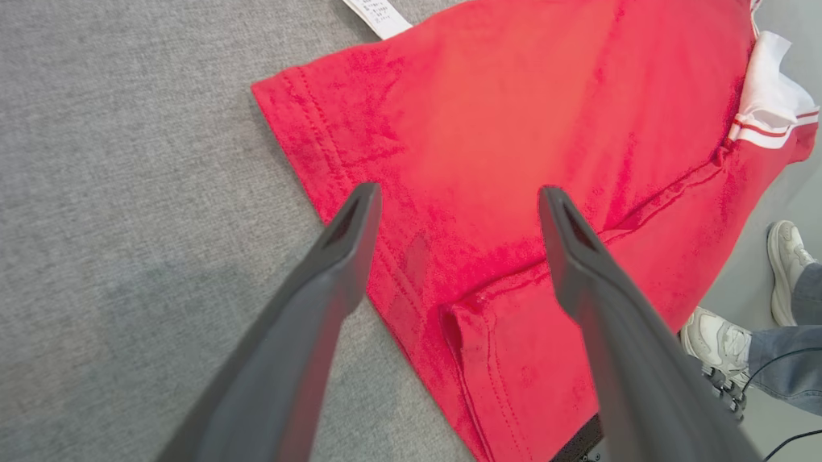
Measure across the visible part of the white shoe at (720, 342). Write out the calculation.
Actual span ~ 10.4 cm
Endpoints: (708, 365), (732, 323)
Span in the image = sqrt((732 - 708)**2 + (365 - 323)**2) = 48 px
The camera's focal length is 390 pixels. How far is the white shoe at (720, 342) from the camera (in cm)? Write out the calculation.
Distance = focal length * actual span / span in the image = 390 * 10.4 / 48 = 84.5 cm
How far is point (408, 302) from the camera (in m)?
0.16
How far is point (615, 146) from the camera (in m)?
0.22
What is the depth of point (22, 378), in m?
0.10
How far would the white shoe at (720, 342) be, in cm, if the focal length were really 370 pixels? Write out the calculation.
Distance = focal length * actual span / span in the image = 370 * 10.4 / 48 = 80.2 cm
